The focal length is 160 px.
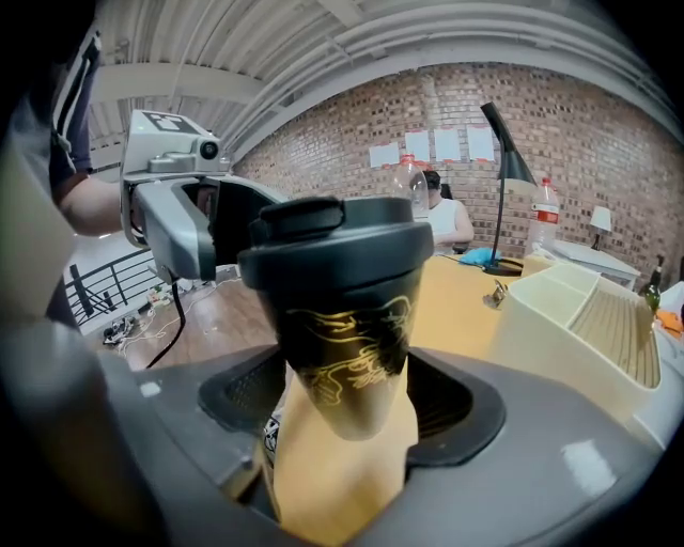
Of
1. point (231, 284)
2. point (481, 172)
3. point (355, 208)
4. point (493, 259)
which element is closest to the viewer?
point (355, 208)

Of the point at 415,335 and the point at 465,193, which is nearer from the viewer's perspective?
the point at 415,335

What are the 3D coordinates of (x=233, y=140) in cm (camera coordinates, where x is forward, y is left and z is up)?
(209.6, 200.0, 230.4)

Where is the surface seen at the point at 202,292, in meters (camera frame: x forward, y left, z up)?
(2.123, 2.326, -0.388)

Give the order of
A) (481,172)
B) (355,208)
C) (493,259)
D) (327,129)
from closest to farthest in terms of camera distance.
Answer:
1. (355,208)
2. (493,259)
3. (481,172)
4. (327,129)

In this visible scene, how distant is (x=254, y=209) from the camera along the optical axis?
130 mm

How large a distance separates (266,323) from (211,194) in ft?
5.122

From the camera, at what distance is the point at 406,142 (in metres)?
1.186

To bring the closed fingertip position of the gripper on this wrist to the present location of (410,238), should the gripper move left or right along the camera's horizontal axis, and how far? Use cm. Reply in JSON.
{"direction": "right", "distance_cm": 3.3}

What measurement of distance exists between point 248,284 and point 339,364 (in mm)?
57

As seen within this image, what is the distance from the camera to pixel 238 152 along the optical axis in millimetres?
2566

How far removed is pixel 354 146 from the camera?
4.787 feet

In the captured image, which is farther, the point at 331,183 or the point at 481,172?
the point at 331,183

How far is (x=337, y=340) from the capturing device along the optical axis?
0.066 meters

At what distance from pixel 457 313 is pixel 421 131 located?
5.202 ft

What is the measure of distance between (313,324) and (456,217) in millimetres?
1206

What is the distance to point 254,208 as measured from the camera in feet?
0.426

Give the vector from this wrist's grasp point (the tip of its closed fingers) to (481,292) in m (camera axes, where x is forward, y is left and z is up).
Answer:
(0.210, -0.333, -0.004)

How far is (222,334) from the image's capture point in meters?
1.241

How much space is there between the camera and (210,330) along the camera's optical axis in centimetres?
128.5

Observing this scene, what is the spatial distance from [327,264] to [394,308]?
3.5 cm

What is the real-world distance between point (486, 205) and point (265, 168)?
9.909 feet

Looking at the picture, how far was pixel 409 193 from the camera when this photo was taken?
30.9cm

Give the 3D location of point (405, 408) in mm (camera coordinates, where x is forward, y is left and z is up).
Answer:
(135, -65, -151)

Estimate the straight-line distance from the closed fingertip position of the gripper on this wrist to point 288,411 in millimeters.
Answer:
123

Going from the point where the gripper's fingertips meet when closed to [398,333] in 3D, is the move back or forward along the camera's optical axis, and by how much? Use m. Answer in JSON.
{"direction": "back", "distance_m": 0.031}

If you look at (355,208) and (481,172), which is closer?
(355,208)
